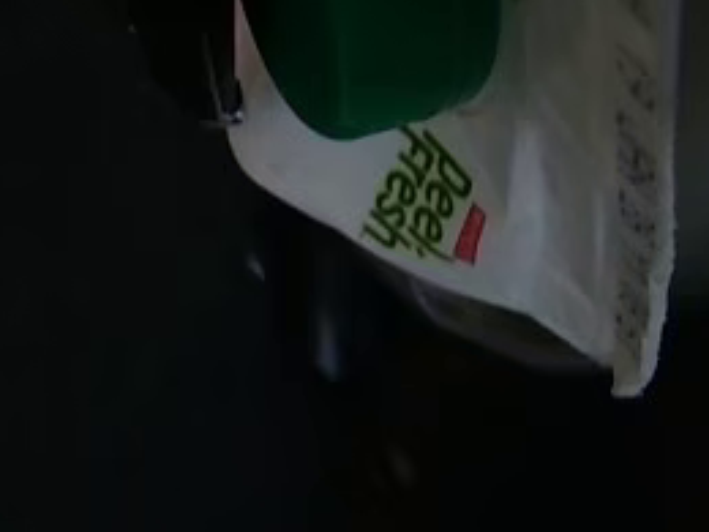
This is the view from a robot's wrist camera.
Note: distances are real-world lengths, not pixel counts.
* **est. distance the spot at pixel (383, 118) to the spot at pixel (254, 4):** 1.4 cm
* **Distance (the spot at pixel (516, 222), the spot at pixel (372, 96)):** 3.0 cm
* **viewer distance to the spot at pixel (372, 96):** 8.2 cm
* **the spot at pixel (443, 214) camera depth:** 11.7 cm
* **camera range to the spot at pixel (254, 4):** 8.5 cm
